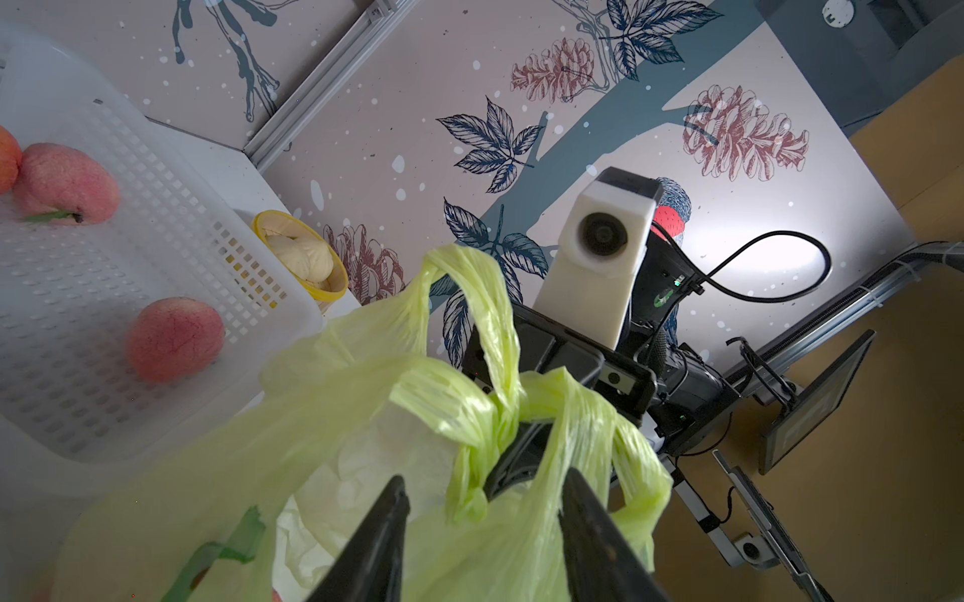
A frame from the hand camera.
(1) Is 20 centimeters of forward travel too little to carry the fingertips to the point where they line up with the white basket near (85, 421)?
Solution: no
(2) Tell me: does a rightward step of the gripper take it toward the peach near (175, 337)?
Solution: no
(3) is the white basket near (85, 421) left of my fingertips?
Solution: yes
